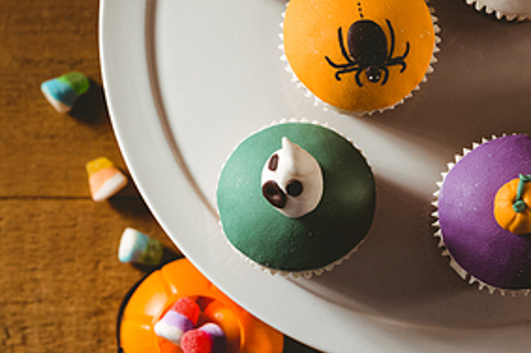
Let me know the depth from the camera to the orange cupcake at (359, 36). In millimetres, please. Around 341 mm.
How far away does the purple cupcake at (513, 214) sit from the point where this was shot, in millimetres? 330 mm or so.
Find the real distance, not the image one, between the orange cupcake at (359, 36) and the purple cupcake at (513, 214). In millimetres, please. 95 mm or so.
